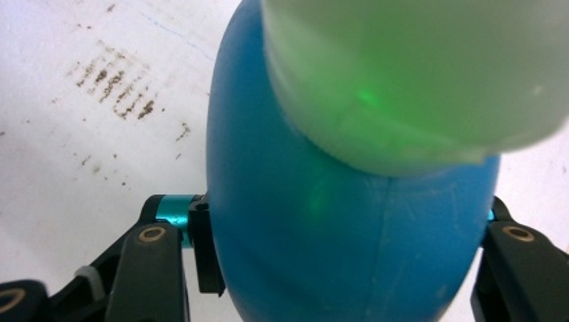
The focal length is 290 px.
What's the spatial distance between the spot at pixel (514, 167) and the spot at pixel (113, 173)? In m, please.
0.301 metres
i need the depth for the spot at pixel (95, 101)
In m, please.
0.215 metres
Estimate the camera's range to the spot at pixel (113, 173). In m, please.
0.204 metres
Out of the spot at pixel (58, 227) and the spot at pixel (514, 167), which one is the farther away?
The spot at pixel (514, 167)
What's the z-distance of the spot at pixel (27, 48) from the camera? In m, please.
0.222 metres
